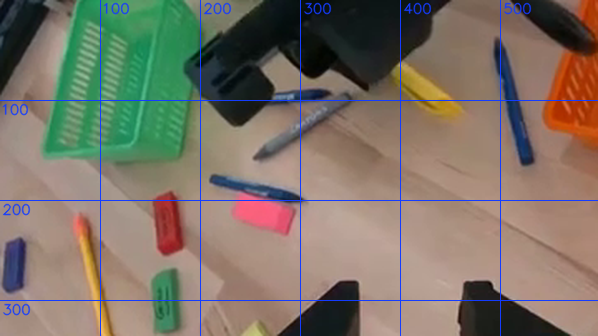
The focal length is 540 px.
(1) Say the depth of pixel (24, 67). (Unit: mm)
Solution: around 653 mm
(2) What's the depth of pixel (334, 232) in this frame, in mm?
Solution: around 368 mm
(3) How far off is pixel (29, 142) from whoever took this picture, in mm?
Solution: around 603 mm
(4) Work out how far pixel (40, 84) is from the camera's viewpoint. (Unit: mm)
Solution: around 624 mm
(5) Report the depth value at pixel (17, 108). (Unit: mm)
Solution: around 634 mm
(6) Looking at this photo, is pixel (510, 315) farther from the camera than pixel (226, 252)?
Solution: no
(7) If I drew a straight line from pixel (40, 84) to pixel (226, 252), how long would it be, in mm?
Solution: around 341 mm
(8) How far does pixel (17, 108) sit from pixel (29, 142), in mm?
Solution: around 54 mm
